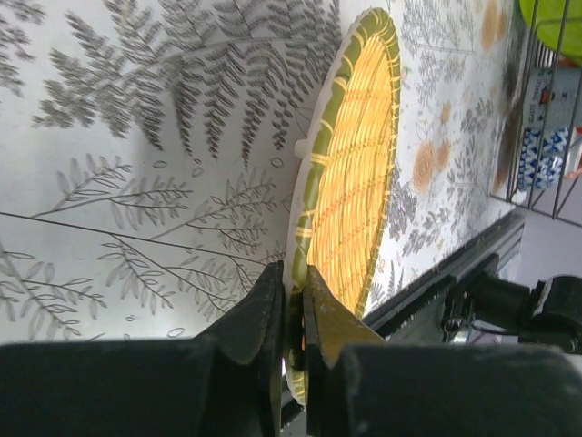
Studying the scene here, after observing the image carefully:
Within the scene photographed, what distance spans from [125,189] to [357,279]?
0.156 meters

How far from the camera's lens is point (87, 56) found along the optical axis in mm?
119

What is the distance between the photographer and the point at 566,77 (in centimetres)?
40.5

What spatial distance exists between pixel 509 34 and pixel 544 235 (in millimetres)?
457

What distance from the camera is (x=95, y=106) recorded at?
12.3 centimetres

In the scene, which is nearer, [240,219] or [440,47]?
[240,219]

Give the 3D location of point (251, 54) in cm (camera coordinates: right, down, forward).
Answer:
(-1.6, -6.9, 16.4)

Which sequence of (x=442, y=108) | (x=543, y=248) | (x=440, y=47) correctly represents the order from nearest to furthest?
1. (x=440, y=47)
2. (x=442, y=108)
3. (x=543, y=248)

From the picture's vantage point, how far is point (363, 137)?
204 millimetres

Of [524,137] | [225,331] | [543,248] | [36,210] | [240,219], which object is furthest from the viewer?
[543,248]

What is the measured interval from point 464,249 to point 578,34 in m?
0.255

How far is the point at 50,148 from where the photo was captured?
0.116 meters

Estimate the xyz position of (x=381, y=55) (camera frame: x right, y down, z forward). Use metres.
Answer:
(0.042, -0.076, 0.181)

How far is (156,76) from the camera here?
0.136 m

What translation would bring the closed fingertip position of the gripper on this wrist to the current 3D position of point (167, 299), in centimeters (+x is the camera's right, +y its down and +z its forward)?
(-5.1, 1.3, 1.0)

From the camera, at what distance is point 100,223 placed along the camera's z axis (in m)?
0.132

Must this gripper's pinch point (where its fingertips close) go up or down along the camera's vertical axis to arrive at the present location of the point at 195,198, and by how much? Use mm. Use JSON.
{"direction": "up", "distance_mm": 28}

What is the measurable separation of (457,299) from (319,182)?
1.358 ft

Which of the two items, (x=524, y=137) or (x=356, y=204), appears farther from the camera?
(x=524, y=137)

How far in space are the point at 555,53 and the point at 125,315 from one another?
51.5 centimetres

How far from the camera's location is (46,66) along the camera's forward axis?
0.111m

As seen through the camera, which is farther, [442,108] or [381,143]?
[442,108]

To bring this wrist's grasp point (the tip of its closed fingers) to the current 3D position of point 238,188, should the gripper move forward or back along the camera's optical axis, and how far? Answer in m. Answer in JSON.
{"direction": "forward", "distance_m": 0.026}

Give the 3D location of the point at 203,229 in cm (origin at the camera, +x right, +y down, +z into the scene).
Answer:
(-3.7, 0.5, 16.5)

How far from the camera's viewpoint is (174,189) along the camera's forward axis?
0.151 m

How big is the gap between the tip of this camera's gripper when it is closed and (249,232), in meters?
0.044

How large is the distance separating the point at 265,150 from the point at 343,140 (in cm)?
3.6
